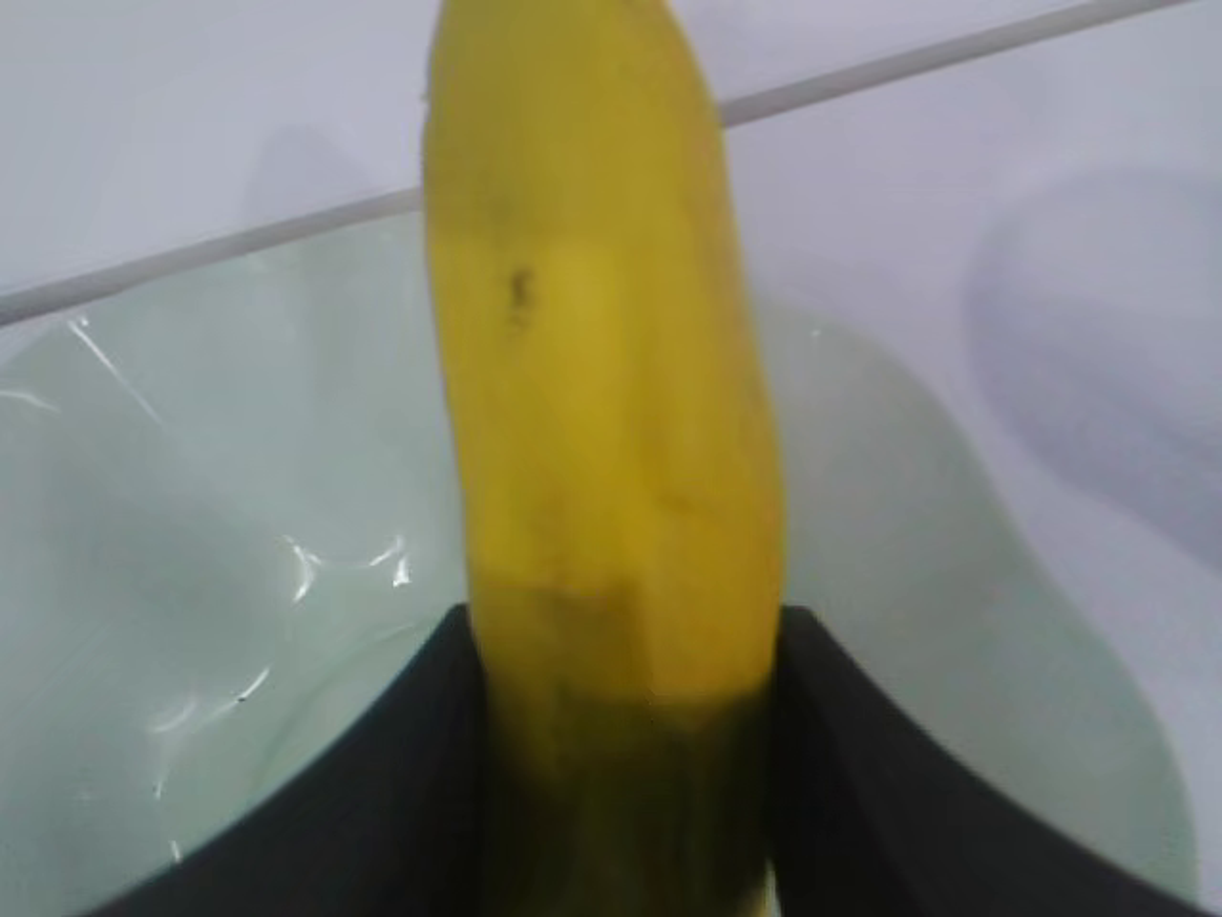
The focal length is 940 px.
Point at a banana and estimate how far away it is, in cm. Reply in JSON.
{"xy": [608, 400], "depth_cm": 9.3}
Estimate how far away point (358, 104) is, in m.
0.240
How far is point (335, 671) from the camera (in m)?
0.192
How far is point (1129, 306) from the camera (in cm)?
21.6
